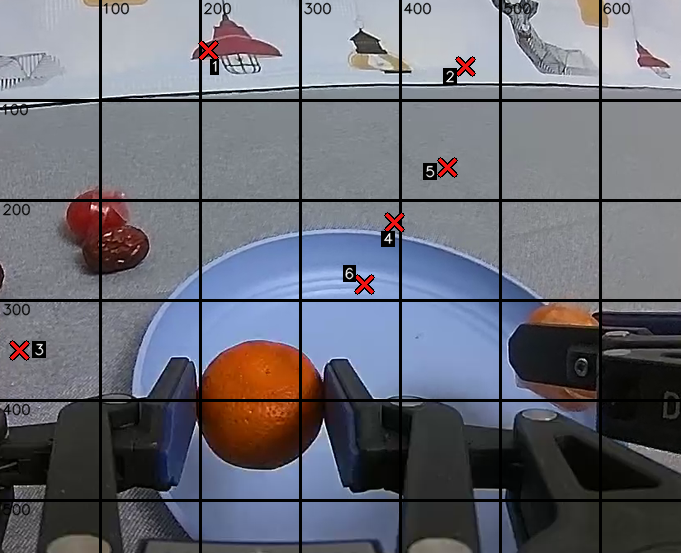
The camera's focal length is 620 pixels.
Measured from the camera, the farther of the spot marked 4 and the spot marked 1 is the spot marked 1.
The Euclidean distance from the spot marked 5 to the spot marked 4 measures 8.9 cm.
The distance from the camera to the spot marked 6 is 30.4 cm.
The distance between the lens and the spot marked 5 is 42.9 cm.
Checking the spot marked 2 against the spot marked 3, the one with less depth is the spot marked 3.
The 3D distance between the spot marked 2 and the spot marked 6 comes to 38.2 cm.
